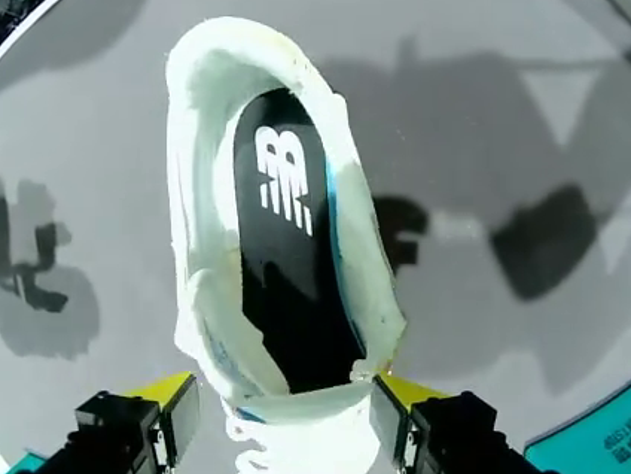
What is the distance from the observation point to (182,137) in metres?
0.126

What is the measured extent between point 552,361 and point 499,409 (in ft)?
0.216

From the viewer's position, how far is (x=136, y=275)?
0.728ft

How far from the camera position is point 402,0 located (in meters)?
0.186

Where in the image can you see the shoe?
(198, 204)

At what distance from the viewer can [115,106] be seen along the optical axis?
0.208 m

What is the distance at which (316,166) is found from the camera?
159 millimetres

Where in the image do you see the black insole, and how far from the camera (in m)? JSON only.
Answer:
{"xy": [287, 249], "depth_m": 0.168}

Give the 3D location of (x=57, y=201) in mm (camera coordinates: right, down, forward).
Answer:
(-239, -38, 221)

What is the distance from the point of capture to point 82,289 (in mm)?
228

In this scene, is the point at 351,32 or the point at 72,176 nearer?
the point at 351,32

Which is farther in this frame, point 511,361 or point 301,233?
point 511,361

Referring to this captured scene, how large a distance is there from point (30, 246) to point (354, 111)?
335 millimetres

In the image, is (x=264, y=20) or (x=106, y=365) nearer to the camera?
(x=264, y=20)

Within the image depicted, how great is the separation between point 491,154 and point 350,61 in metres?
0.118

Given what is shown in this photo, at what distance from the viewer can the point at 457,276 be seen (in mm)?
206

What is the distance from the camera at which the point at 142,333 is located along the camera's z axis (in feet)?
0.746

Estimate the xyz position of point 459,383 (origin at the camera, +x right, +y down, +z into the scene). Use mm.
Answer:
(118, 115, 215)

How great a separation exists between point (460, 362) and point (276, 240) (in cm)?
17.0
